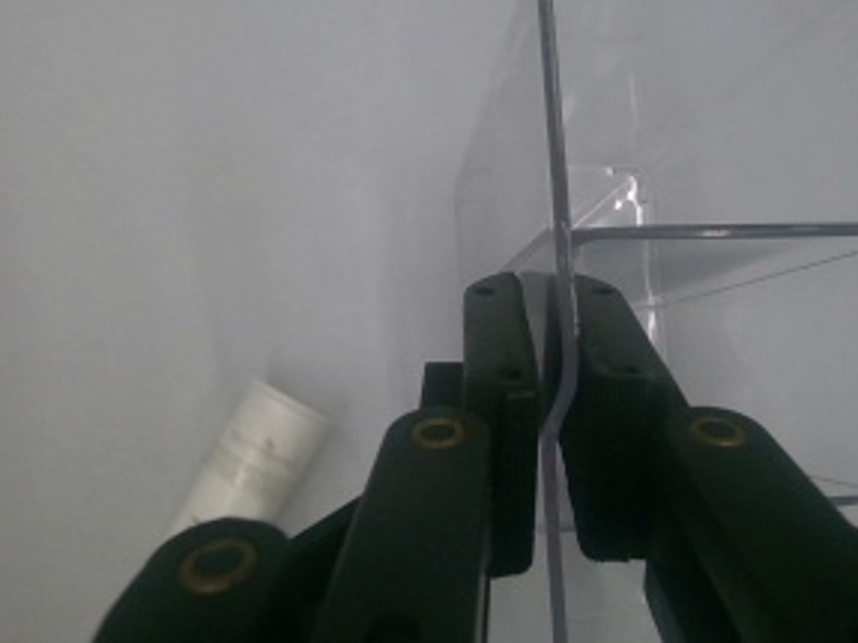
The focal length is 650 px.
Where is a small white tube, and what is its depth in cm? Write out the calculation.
Position in the image: (273, 432)
Opposite edges: (213, 455), (286, 496)
Size in pixels = sqrt((286 - 213)**2 + (496 - 455)**2) = 84 px
Real size ~ 2.2 cm
Depth = focal length * real size / size in pixels = 650 * 2.2 / 84 = 17.0 cm
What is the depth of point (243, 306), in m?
0.20
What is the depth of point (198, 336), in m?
0.19
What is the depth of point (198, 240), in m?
0.20
